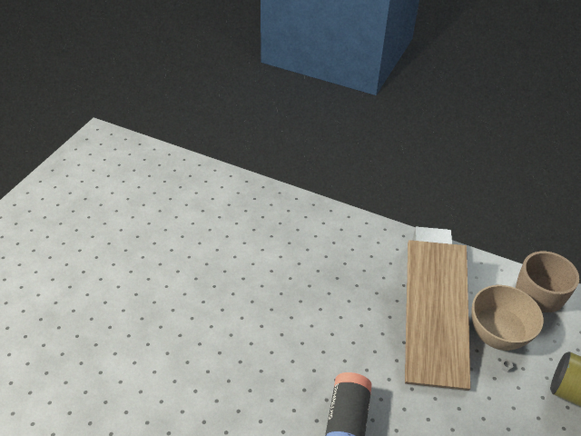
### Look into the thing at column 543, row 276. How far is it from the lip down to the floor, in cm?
5.2 centimeters

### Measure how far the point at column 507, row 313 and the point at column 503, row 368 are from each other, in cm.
10.5 centimeters

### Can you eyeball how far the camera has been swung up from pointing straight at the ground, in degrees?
43°

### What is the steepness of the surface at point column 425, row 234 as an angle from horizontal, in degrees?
0°

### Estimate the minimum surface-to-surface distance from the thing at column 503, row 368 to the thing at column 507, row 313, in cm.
1.4 centimeters

